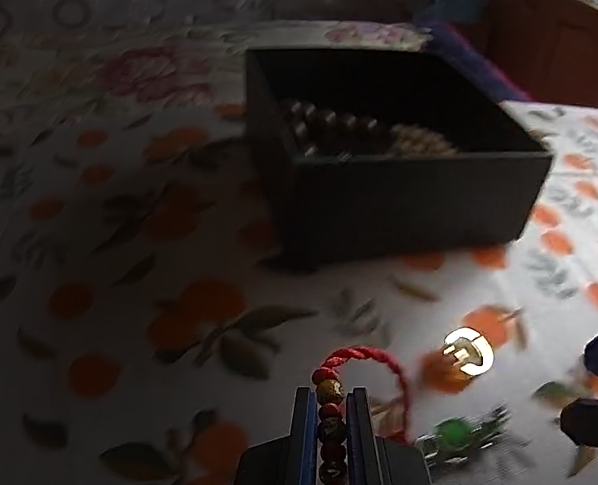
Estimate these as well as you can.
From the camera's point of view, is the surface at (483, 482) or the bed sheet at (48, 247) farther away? It would be the bed sheet at (48, 247).
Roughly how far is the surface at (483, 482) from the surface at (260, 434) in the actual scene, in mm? It comes to 80mm.
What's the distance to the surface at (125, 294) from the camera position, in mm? It's 206mm away.
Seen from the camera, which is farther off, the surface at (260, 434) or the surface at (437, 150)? The surface at (437, 150), it's more distant.
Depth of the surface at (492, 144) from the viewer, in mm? I'd estimate 258mm.
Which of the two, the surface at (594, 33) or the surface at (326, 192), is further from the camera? The surface at (594, 33) sits farther back.
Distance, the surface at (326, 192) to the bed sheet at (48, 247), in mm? My estimate is 138mm.
